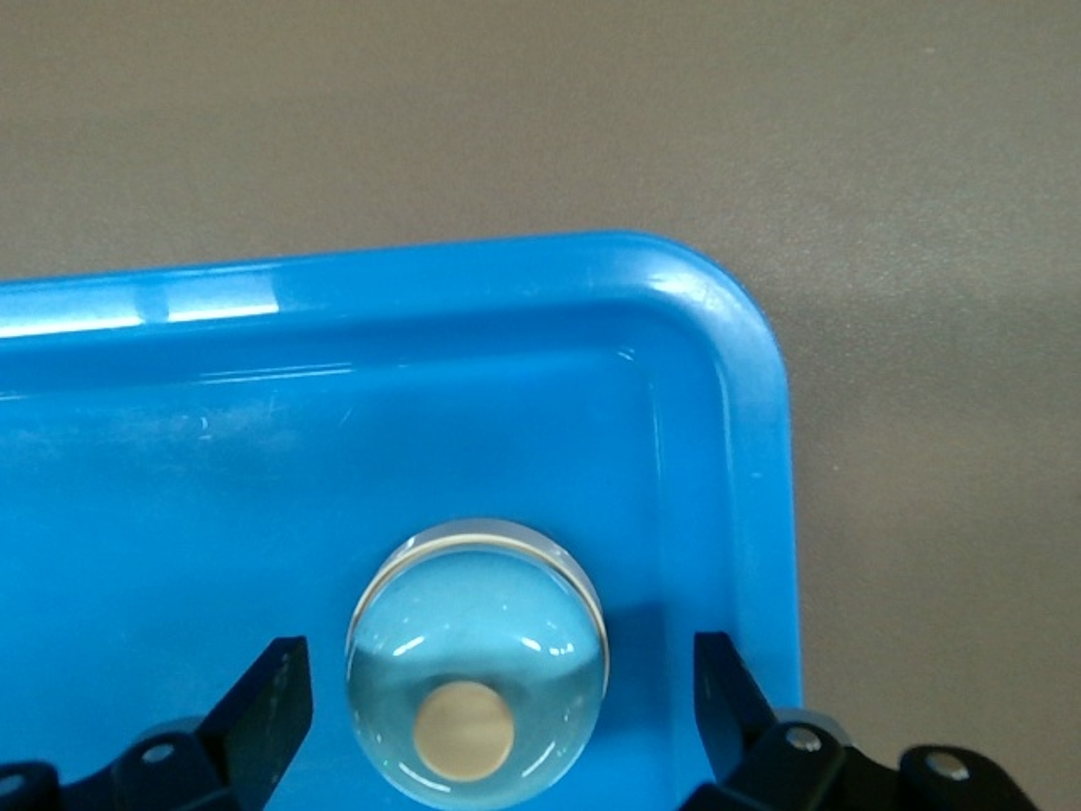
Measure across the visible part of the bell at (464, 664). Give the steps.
Real size ≈ 5.9 cm
Edge pixels: (347, 664), (608, 664)
Size in the image = 608 - 347 = 261 px
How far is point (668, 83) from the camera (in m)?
0.161
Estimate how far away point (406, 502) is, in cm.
16.7
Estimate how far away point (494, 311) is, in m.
0.135
